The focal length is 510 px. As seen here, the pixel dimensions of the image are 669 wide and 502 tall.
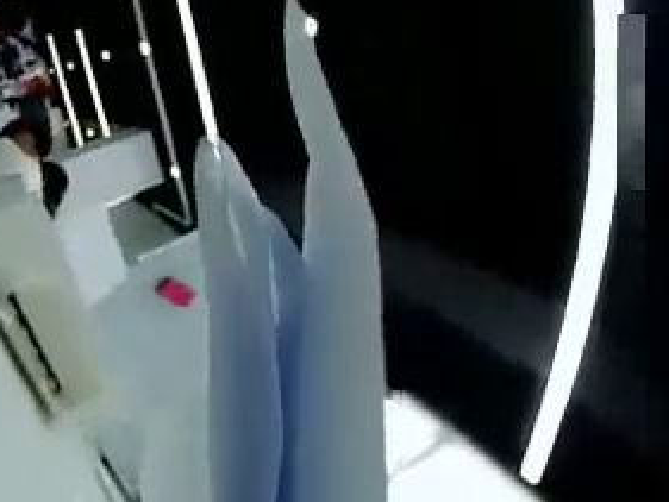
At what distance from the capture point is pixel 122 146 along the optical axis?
4.915 metres

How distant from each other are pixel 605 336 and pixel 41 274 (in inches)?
97.95

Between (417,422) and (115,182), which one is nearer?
(417,422)

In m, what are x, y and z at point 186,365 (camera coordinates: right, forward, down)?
(-0.437, 1.421, 0.334)

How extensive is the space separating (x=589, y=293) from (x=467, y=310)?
1.166 metres

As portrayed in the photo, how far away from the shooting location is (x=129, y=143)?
4957 millimetres

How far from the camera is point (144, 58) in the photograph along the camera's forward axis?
5.081 m

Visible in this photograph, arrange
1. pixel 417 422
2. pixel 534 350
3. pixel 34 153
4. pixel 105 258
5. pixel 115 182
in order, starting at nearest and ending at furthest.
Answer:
pixel 105 258, pixel 34 153, pixel 534 350, pixel 417 422, pixel 115 182

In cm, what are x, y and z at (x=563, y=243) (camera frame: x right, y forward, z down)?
(118.0, 242.3, -8.3)

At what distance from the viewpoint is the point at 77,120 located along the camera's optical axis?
5.985 m

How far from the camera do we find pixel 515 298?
2.777 m

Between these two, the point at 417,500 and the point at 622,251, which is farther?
the point at 417,500

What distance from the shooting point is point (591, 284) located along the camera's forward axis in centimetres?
195.5

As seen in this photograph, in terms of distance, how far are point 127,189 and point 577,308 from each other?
14.827 feet

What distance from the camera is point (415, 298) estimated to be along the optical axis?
3.440 meters

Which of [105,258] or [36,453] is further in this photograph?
[105,258]

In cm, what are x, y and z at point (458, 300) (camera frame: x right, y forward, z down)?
(79.3, 314.9, 29.5)

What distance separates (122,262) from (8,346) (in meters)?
0.495

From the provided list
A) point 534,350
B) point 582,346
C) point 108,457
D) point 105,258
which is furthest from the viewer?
point 534,350

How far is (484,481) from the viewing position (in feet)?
9.818

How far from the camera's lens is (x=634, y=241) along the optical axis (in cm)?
205.1

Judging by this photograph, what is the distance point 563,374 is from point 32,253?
229.4 centimetres

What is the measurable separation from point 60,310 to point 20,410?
0.263 metres
